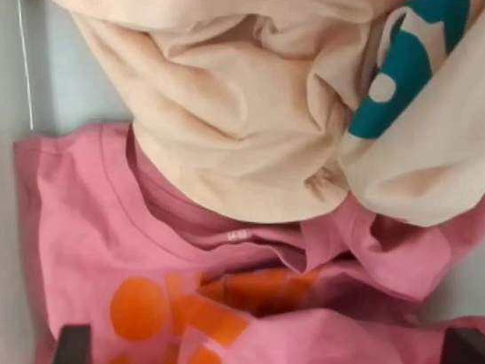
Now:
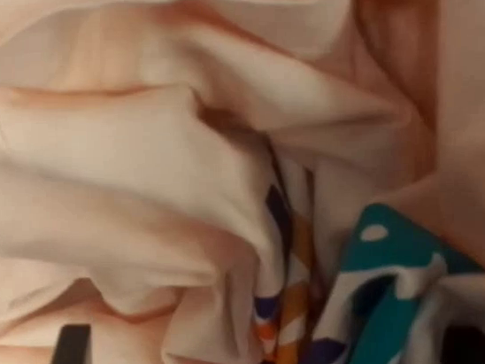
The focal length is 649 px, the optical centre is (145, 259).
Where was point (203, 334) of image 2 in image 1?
[345, 64]
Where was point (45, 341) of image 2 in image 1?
[208, 64]
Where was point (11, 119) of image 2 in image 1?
out of view
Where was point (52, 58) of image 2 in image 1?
out of view
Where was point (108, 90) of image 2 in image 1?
out of view
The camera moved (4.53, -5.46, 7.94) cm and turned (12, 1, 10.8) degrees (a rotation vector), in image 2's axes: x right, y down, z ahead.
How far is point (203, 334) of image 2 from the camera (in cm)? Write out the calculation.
In image 1: (345, 64)
Lens distortion: small
Corrected for the turn = (345, 64) rotated by (-12, -1, -10.8) degrees = (299, 174)
Parallax in y = 174 − 334 = -160 px
Pixels from centre = 174 − 259 = -85 px
Depth = (focal length × move down − pixels from centre × move ahead) / parallax = (649 × (-5.46) − (-85) × 7.94) / (-160) = (-3543.54 − (-674.9)) / (-160) = -2868.64 / (-160) = 17.9 cm
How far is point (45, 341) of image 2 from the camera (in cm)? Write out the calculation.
In image 1: (208, 64)
Lens distortion: small
Corrected for the turn = (208, 64) rotated by (-12, -1, -10.8) degrees = (171, 198)
Parallax in y = 198 − 341 = -143 px
Pixels from centre = 198 − 259 = -61 px
Depth = (focal length × move down − pixels from centre × move ahead) / parallax = (649 × (-5.46) − (-61) × 7.94) / (-143) = (-3543.54 − (-484.34)) / (-143) = -3059.2 / (-143) = 21.4 cm
